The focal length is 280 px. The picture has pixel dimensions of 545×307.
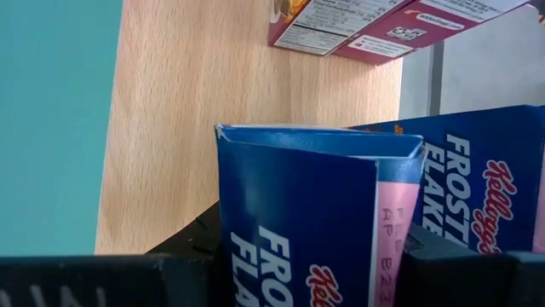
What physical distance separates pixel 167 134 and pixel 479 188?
0.478ft

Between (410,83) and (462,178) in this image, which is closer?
(462,178)

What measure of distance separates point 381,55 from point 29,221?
8.78 inches

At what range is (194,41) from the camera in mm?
161

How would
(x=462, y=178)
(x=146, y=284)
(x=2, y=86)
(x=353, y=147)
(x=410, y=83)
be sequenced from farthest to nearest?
(x=410, y=83) → (x=2, y=86) → (x=462, y=178) → (x=353, y=147) → (x=146, y=284)

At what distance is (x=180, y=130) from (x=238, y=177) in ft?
0.36

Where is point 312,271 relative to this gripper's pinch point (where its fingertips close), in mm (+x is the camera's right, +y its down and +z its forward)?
(-4, 6, -52)

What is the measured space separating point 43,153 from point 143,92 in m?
0.06

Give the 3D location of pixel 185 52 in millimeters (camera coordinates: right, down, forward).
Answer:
(-53, -55, 159)

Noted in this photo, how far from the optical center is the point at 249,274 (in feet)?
0.20

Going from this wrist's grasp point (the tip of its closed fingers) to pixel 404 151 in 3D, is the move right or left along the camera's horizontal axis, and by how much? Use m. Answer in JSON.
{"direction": "right", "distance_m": 0.018}

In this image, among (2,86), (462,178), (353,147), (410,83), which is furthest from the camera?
(410,83)

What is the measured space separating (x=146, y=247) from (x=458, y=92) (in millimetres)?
1574

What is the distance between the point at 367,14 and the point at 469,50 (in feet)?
5.28

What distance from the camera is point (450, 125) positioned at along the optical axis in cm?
11.0

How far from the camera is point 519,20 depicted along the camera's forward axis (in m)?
1.50

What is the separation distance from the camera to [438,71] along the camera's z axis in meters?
1.33

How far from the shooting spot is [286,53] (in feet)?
0.59

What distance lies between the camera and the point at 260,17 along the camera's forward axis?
174 millimetres

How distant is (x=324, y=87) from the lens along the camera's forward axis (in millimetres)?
187

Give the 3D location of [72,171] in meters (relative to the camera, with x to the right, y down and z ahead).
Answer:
(-0.110, 0.011, 0.149)

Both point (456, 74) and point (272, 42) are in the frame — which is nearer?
point (272, 42)

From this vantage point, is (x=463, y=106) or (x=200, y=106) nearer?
(x=200, y=106)

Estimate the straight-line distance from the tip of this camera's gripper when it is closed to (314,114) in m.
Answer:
0.09

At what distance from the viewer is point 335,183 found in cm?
5.3

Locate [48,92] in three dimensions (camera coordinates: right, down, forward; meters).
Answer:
(-0.120, -0.030, 0.146)

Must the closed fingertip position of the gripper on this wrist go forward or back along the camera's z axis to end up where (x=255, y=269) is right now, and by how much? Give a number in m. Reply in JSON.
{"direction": "back", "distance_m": 0.048}
